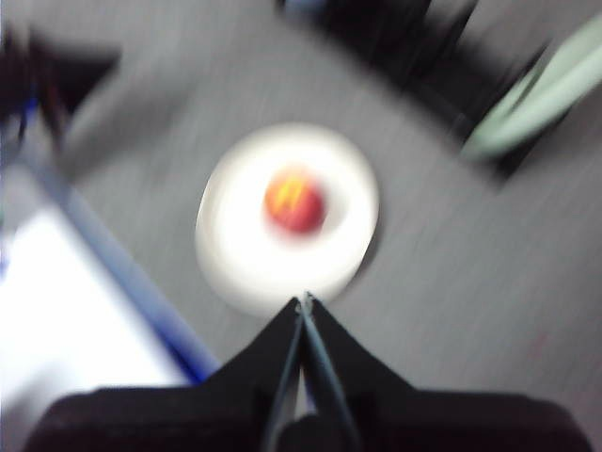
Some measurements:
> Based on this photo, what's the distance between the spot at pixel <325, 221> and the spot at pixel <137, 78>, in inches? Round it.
13
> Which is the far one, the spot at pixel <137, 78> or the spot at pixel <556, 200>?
spot at pixel <137, 78>
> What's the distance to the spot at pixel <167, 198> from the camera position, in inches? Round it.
21
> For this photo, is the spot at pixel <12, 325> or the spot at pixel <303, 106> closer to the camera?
spot at pixel <12, 325>
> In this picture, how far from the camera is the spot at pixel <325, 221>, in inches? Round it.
19
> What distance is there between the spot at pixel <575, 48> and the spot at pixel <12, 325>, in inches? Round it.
24
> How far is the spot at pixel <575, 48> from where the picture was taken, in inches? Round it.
14
